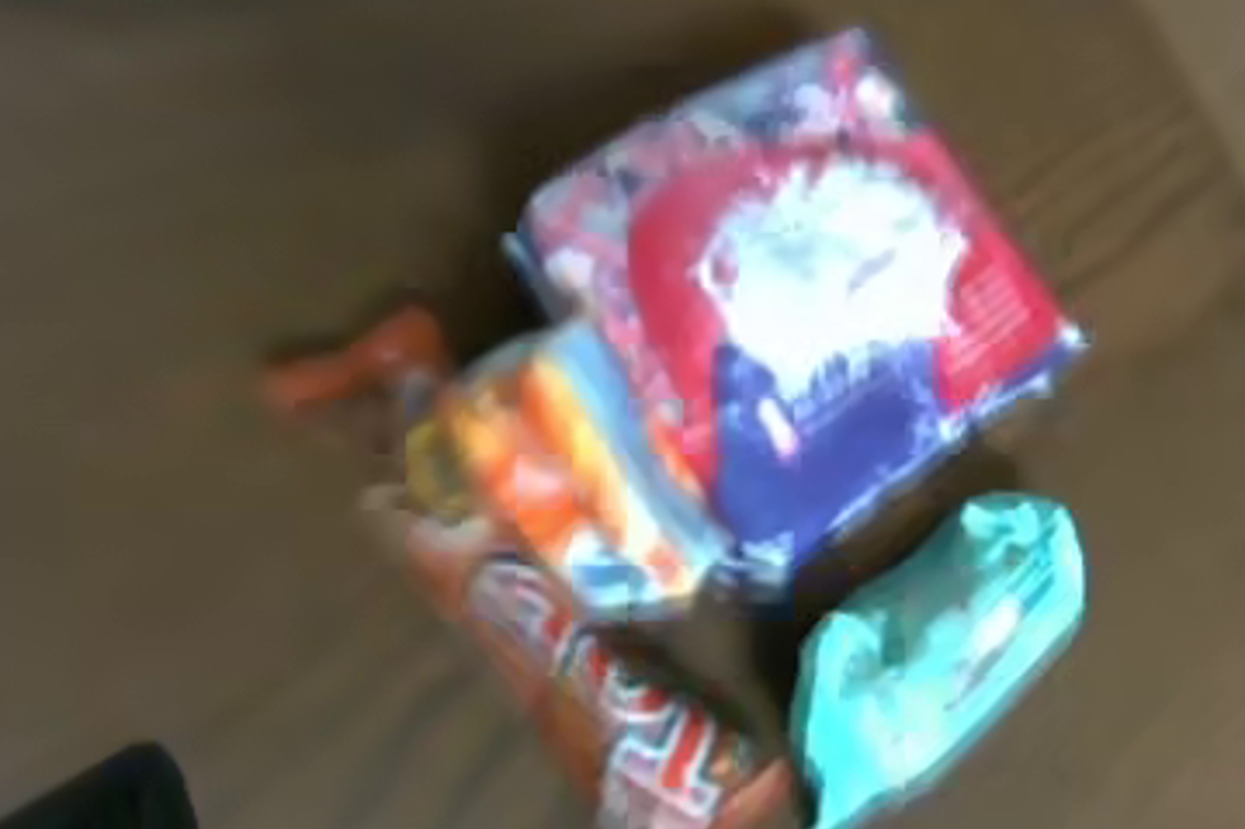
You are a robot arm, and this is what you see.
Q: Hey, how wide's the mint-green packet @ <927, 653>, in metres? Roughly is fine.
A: 0.06 m.
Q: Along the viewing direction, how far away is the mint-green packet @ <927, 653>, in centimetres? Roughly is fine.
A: 33 cm.
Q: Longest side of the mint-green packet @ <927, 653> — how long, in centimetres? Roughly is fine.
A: 11 cm.
